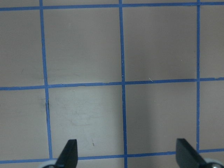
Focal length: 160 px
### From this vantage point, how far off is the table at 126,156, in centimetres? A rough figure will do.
53 cm.

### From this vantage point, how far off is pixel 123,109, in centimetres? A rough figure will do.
52 cm.

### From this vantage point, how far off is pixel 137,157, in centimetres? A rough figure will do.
53 cm.

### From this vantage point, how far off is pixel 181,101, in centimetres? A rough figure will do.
53 cm.

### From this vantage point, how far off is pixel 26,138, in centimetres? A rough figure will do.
52 cm.

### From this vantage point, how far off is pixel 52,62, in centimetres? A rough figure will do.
50 cm.

